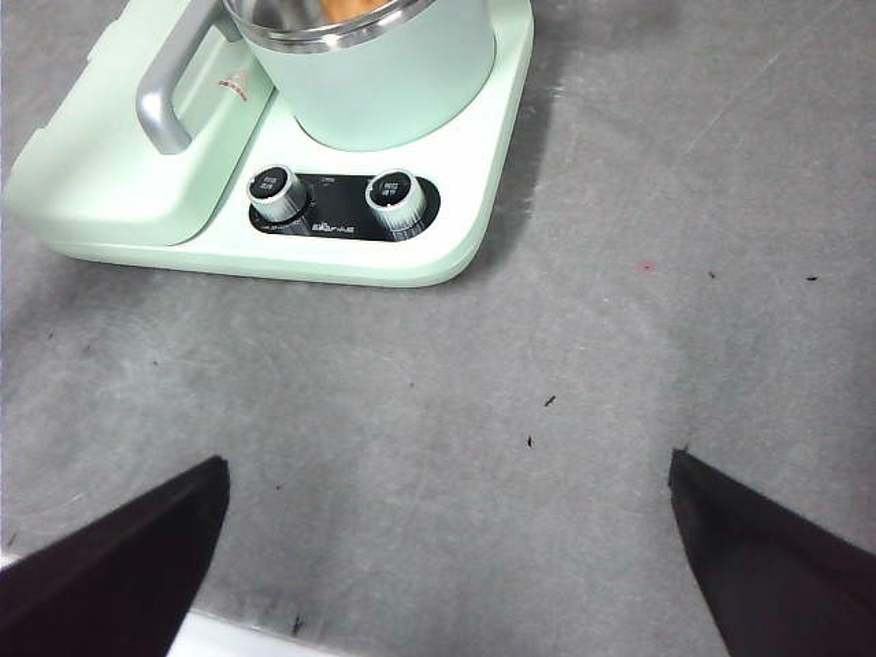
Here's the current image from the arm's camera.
How far is the steamer at (382, 84) in front of your fingers, counting only the gripper's forward direction? Measure in inches. Use a full sentence.
Answer:
The remaining forward travel before the fingers are even with the steamer at (382, 84) is 11.5 inches.
Is the steamer at (382, 84) right of the gripper or left of it? Use a full sentence.
Answer:
In the photo, the steamer at (382, 84) is found to the left of the gripper.
Vertically, in the tool's frame, how far is it from the tool tip's line to the steamer at (382, 84)? Measure in inches. Use a full sentence.
Answer:
The gripper's vertical error to the steamer at (382, 84), expressed in its own frame, is 2.9 inches up.
